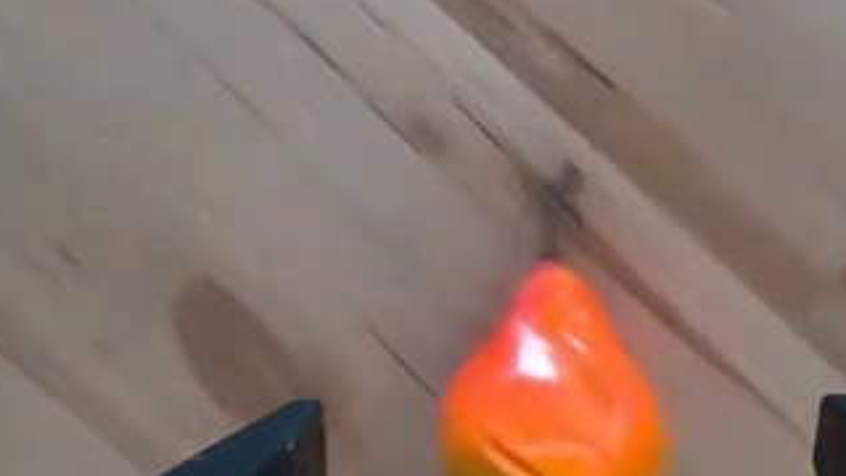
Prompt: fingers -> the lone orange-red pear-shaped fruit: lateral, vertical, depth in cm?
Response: About 0.4cm left, 0.3cm up and 0.1cm forward.

